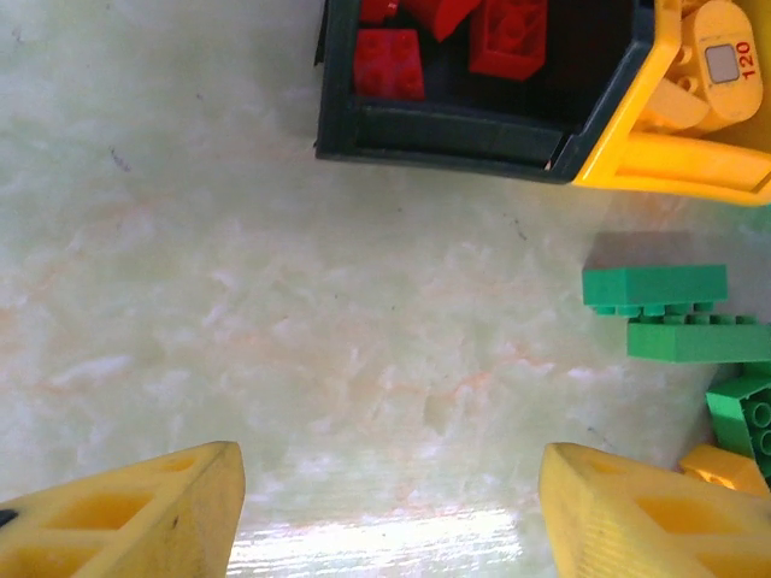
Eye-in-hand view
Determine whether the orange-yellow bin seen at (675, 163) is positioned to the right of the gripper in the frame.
Yes.
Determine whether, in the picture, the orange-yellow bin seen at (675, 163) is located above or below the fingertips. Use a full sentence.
In the picture, the orange-yellow bin seen at (675, 163) is above the fingertips.
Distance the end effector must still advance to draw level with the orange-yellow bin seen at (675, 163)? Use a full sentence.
Depth-wise, along the approach, the orange-yellow bin seen at (675, 163) lies in front of the fingers by 15.8 centimetres.
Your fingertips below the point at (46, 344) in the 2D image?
Yes.
